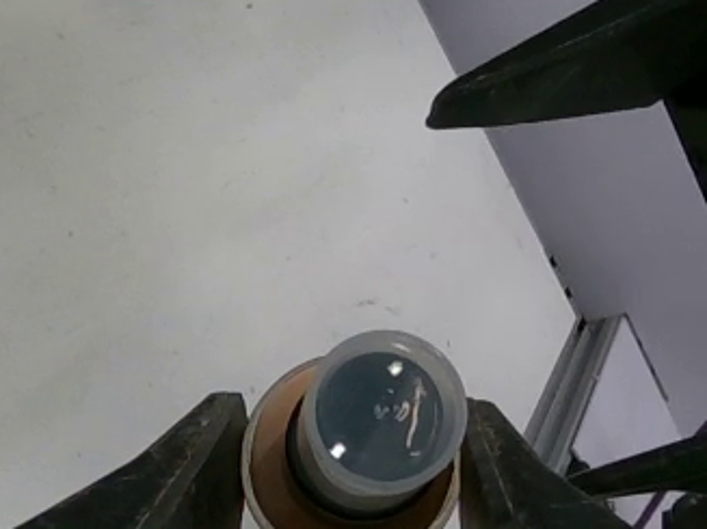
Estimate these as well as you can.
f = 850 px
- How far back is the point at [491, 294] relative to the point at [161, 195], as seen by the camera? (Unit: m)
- My estimate is 0.204 meters.
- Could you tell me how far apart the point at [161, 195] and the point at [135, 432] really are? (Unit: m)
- About 0.100 meters.
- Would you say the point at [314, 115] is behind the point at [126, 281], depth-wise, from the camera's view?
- Yes.
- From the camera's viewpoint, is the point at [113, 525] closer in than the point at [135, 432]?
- Yes.
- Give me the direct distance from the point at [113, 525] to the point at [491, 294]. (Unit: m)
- Roughly 0.483 meters.
